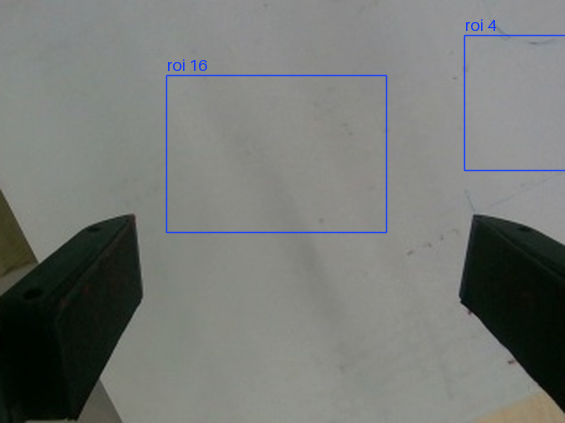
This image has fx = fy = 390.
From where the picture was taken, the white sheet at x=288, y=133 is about 22.5cm away.
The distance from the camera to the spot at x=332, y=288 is 23.4cm.
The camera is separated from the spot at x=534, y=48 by 22.7cm.
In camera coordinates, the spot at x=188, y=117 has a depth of 22.1cm.
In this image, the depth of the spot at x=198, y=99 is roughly 22.1cm.
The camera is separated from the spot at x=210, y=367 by 23.5cm.
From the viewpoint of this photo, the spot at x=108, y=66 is 21.6cm away.
